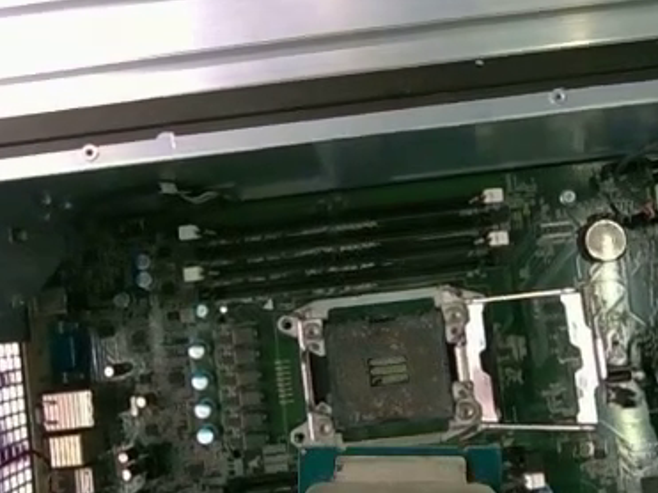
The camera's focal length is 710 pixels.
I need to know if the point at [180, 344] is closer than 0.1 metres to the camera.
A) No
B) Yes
A)
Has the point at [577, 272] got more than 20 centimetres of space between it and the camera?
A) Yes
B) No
A)
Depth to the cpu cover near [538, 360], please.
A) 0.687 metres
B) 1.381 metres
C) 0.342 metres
C)
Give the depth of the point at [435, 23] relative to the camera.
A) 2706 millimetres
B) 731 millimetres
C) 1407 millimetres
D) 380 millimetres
D)
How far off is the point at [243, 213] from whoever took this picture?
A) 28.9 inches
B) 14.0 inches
B)
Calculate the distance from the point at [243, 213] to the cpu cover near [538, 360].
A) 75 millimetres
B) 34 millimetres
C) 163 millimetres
C)
